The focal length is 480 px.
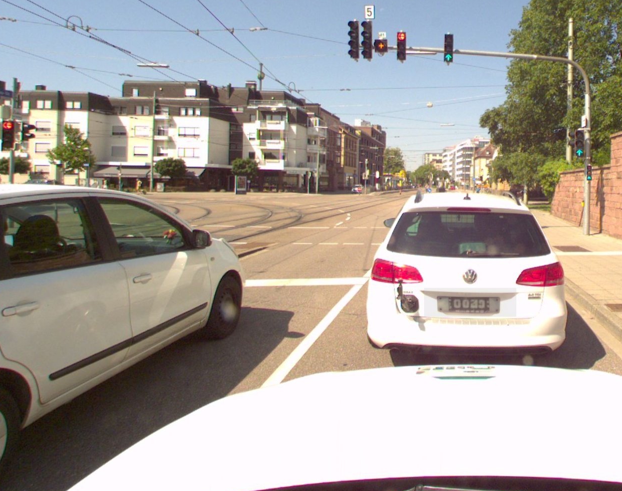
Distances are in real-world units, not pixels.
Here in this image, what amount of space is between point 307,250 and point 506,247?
8.17 metres

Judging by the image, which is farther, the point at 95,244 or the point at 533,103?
the point at 533,103

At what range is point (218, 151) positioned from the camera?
73455 millimetres

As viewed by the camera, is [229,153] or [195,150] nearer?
[195,150]

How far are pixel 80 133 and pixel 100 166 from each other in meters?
11.0

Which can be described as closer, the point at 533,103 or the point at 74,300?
the point at 74,300

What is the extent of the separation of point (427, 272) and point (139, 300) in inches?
81.6

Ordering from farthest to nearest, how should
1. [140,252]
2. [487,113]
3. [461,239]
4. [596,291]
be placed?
[487,113], [596,291], [140,252], [461,239]

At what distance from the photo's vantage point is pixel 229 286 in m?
5.51

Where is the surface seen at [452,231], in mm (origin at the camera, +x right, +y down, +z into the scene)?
(1161, -99, 3861)

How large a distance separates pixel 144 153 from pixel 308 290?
69847 mm

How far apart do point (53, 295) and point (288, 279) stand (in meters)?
5.00

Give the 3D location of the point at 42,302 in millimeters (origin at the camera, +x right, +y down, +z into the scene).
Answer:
(-1390, 276, 3239)

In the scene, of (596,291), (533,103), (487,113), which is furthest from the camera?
(487,113)

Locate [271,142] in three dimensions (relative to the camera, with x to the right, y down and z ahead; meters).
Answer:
(-5.13, -14.64, 72.34)

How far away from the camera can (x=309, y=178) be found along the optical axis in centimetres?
7275

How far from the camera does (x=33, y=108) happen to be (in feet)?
236

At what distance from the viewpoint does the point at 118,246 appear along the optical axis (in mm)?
3963

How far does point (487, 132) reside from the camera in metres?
27.6

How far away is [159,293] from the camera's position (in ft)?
14.0

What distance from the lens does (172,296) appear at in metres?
4.42

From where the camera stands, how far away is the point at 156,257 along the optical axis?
4.28 m

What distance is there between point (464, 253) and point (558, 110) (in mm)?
23703
